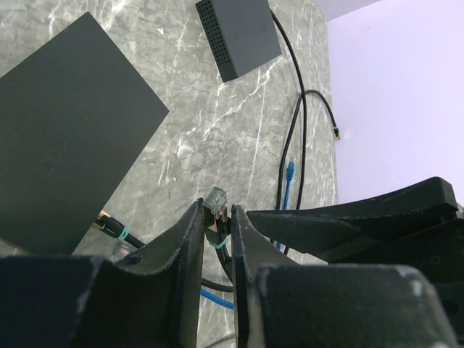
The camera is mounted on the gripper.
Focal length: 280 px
Along the gripper's pointing direction, how far is the fingertip plane from the dark TP-LINK switch near (239, 25)? -> about 31.5 centimetres
distance left right from fingers to the dark TP-LINK switch near (239, 25)? -> right by 1.3 centimetres
